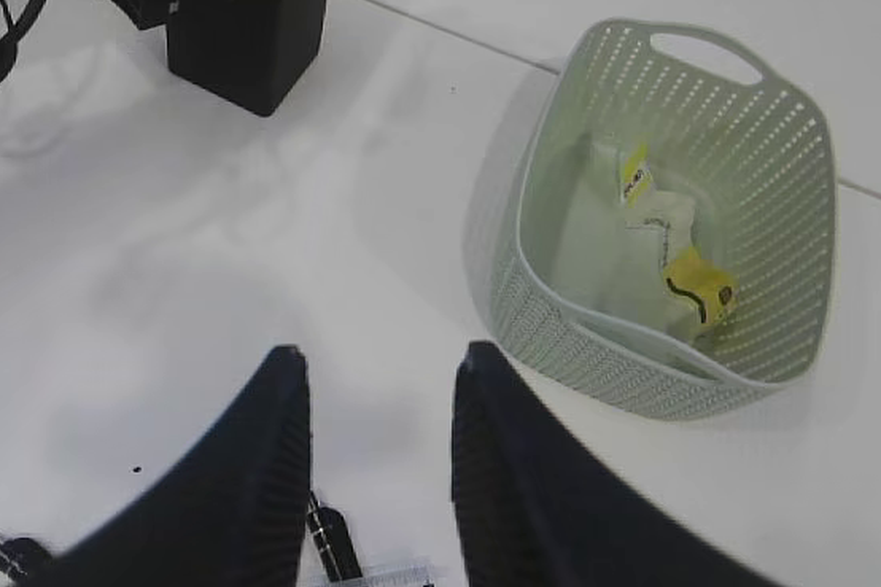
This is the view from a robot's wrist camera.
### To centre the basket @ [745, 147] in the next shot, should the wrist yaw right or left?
right

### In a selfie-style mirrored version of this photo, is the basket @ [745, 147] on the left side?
yes

